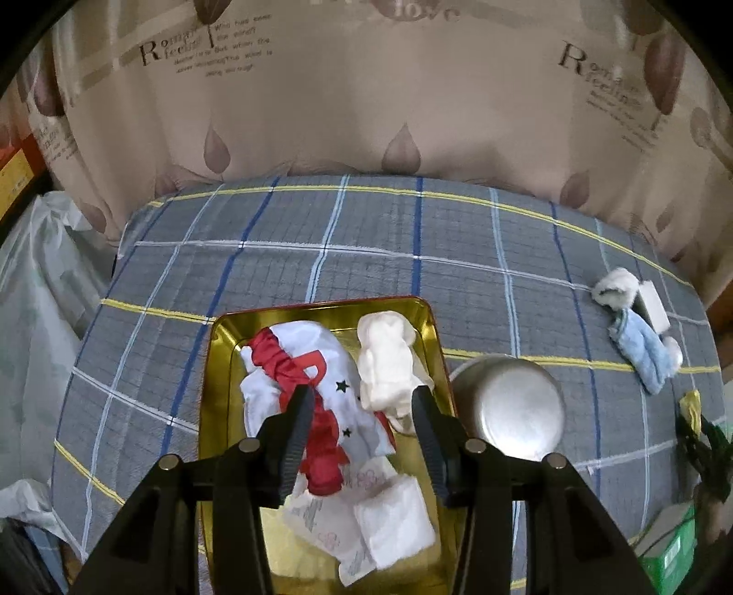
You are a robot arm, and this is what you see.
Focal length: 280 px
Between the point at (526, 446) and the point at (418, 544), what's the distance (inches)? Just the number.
4.1

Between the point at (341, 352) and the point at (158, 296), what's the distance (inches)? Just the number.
10.0

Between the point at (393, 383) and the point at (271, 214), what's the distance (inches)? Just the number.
11.2

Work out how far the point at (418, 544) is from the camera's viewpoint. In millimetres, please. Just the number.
138

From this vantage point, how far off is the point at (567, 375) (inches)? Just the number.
8.9

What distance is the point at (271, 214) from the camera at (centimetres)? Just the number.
33.9

